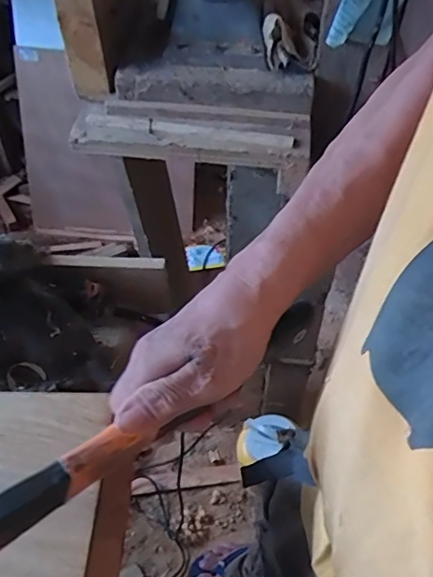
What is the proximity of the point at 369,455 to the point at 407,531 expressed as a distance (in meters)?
0.038

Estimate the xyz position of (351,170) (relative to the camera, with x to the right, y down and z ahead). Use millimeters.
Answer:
(90, -78, 354)

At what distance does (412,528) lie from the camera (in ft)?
0.722

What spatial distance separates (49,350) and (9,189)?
68.22 inches

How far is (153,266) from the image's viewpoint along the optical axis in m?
0.653

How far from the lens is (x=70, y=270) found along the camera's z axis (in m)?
0.644

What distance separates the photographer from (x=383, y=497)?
236 mm

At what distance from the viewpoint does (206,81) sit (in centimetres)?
70.1

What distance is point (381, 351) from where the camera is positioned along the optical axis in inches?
9.01

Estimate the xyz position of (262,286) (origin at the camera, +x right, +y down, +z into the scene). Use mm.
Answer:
(30, -1, 337)

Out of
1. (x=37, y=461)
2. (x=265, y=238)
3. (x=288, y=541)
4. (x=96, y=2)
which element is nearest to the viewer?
(x=265, y=238)

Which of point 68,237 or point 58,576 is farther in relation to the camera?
point 68,237

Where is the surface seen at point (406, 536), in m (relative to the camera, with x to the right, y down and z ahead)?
(0.087, 0.113, 0.225)

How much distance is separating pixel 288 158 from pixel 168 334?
399 millimetres

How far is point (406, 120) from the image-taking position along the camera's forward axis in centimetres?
34.4

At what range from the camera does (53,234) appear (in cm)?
200.7

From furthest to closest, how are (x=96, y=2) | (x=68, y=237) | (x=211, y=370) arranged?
1. (x=68, y=237)
2. (x=96, y=2)
3. (x=211, y=370)

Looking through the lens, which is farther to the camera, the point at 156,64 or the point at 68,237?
the point at 68,237

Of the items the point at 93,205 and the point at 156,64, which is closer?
the point at 156,64

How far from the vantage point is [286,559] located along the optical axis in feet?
2.064

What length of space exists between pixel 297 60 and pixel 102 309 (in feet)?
1.310

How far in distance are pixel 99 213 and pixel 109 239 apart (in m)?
0.101

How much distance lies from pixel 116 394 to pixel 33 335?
0.738 feet
